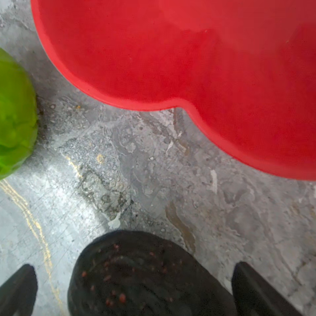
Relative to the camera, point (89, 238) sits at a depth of 141 mm.
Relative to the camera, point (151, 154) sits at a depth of 137 mm.
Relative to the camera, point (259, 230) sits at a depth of 137 mm.
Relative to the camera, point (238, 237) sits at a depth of 138 mm.
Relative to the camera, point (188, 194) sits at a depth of 137 mm.
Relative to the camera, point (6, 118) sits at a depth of 101 mm.
